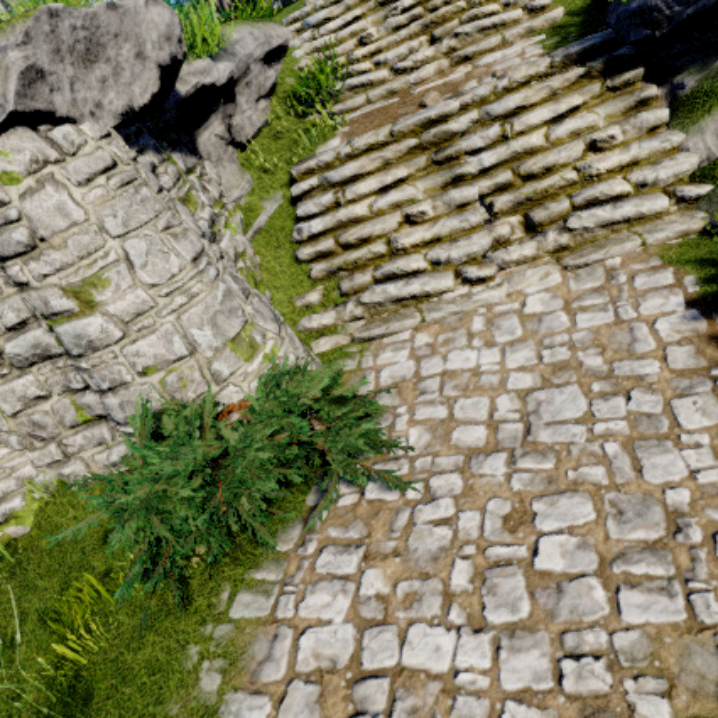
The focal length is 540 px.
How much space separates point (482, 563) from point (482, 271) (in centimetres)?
330

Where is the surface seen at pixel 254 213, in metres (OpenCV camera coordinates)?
(-1.50, -2.14, 7.94)

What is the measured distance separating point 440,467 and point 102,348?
128 inches

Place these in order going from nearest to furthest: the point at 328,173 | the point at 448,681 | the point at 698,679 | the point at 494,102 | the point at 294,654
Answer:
1. the point at 698,679
2. the point at 448,681
3. the point at 294,654
4. the point at 494,102
5. the point at 328,173

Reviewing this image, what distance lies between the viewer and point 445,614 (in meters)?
3.61

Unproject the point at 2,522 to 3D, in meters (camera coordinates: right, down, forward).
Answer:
(-3.79, 1.73, 6.24)

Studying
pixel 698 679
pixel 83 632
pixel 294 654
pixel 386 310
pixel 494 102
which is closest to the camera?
pixel 698 679

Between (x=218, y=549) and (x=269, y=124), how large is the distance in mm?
7180

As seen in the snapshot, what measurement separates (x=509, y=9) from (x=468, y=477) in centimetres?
771

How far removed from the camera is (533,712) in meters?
2.99

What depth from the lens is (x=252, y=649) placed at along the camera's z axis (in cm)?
397

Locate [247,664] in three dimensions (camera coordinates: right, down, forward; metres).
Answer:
(-0.74, 2.08, 3.90)

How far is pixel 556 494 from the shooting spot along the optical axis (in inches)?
156

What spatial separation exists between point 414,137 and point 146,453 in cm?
536

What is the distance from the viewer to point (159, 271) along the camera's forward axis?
5.13 m

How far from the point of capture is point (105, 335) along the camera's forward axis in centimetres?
510

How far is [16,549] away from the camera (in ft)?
20.3

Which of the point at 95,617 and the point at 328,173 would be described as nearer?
the point at 95,617

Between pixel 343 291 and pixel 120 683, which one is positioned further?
pixel 343 291

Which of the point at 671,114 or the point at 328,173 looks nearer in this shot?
the point at 671,114

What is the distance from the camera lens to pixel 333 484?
4478mm

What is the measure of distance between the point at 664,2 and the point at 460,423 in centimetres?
513

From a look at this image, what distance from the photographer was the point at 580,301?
5344 millimetres
